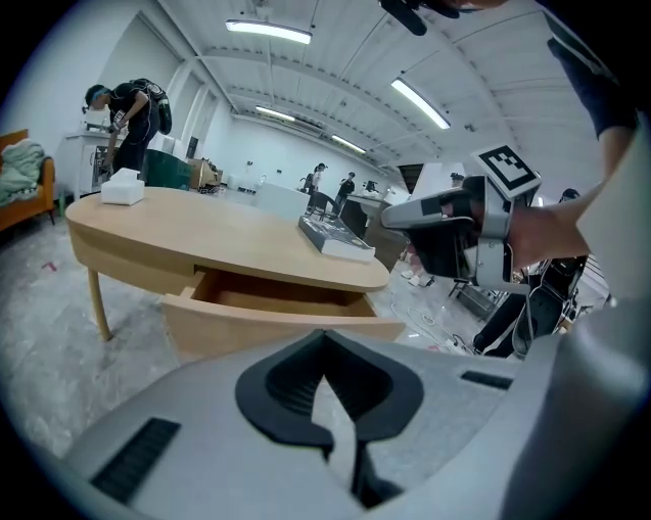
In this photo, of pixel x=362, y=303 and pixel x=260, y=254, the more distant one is pixel x=362, y=303.
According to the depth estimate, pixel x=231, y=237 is 0.29 m from the camera.
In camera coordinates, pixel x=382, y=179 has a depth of 4.85 m.
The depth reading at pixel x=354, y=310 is 0.37 m.
